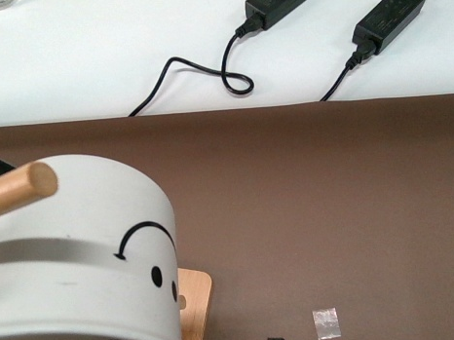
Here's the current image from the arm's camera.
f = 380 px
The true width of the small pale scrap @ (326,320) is 24 millimetres.
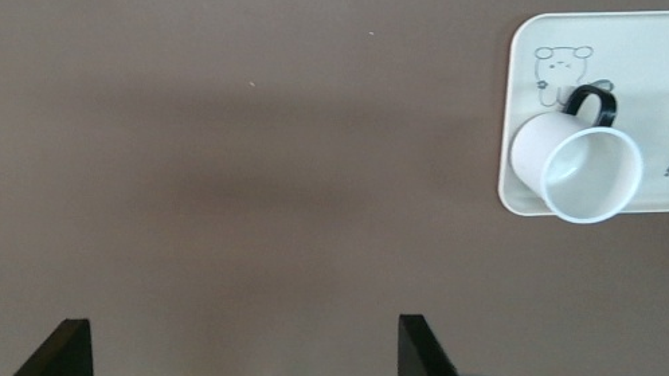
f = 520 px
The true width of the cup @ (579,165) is 97 millimetres.
